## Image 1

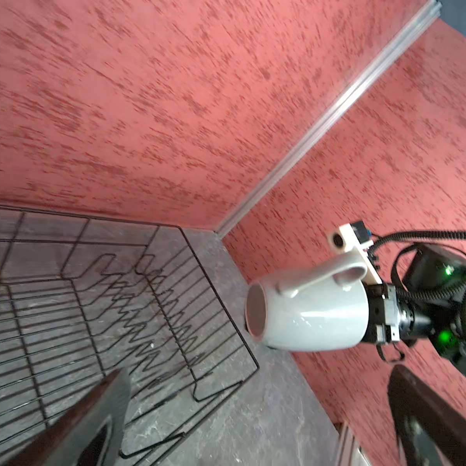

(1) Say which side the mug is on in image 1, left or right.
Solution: right
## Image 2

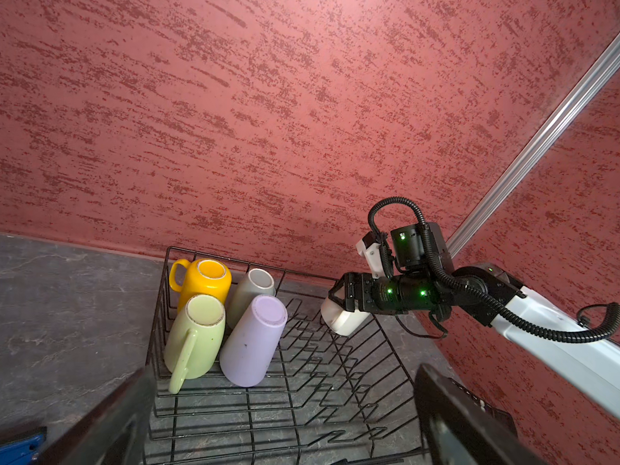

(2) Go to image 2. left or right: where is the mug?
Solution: left
